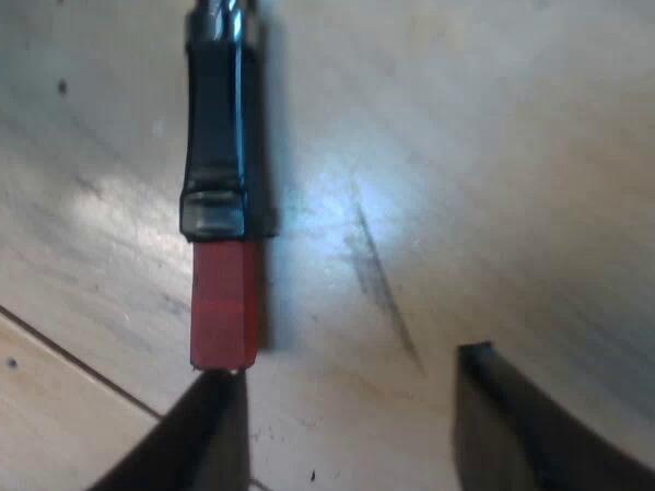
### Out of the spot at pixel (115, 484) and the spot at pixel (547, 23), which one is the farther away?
the spot at pixel (547, 23)

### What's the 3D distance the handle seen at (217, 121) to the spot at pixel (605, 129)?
approx. 0.136 metres

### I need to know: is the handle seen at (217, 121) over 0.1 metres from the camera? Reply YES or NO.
YES

